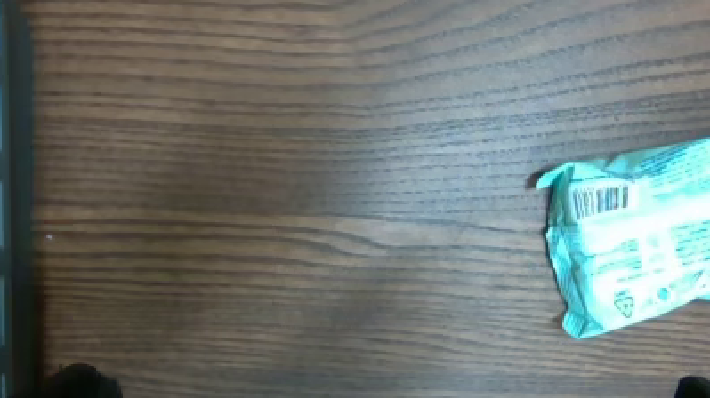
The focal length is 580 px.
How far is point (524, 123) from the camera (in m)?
0.27
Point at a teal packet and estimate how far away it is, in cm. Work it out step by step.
Pixel: (689, 221)
Endpoints: (672, 147), (707, 299)
Apparent span = sqrt((707 - 672)^2 + (299 - 147)^2) = 156 px
Real span: about 6.9 cm
Depth = focal length * real span / apparent span = 580 * 6.9 / 156 = 25.7 cm
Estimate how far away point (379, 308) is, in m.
0.27
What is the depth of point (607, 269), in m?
0.25
